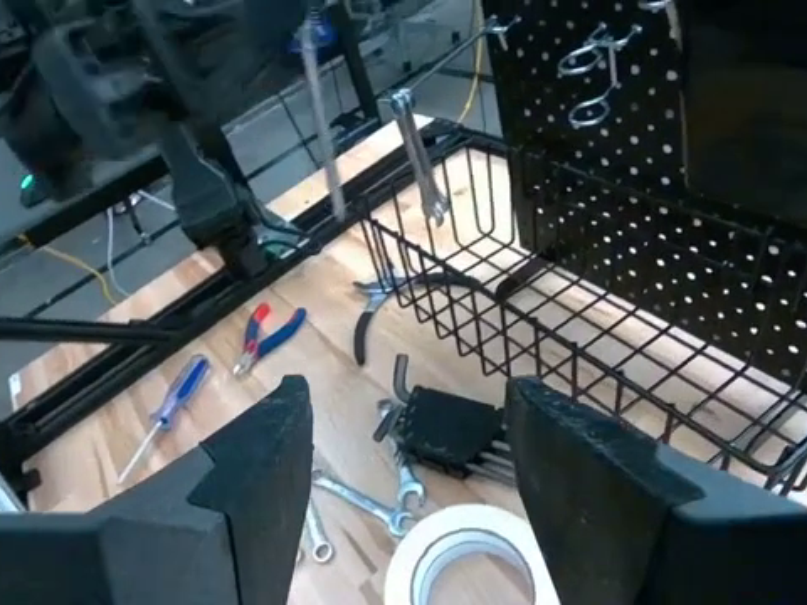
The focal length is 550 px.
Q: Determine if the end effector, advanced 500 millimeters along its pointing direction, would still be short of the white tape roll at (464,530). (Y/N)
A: N
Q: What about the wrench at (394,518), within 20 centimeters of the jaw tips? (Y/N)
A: N
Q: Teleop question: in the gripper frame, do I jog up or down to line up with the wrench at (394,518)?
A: In the gripper's own frame, the vertical direction toward the wrench at (394,518) is down.
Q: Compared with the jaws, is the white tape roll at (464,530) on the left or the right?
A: Should be right.
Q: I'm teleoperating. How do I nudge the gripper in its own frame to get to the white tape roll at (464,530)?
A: Go 62 millimeters right, 229 millimeters down and 209 millimeters forward.
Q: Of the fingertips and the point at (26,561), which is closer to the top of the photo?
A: The fingertips are closer to the top edge than the point at (26,561).
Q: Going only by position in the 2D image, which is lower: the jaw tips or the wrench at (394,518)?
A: In the 2D image, the wrench at (394,518) appears lower than the jaw tips.
